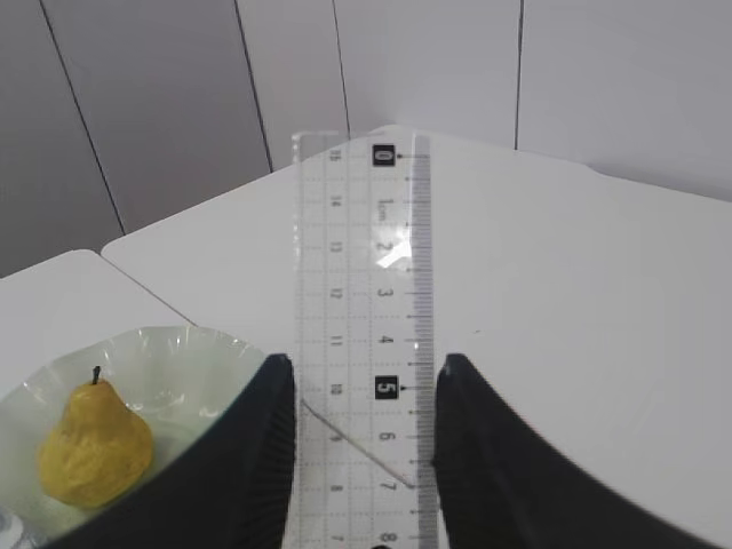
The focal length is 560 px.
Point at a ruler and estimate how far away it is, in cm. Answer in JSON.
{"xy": [365, 332], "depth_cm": 12.3}
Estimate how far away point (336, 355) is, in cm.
12.3
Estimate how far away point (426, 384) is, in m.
0.124
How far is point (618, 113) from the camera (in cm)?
80.2
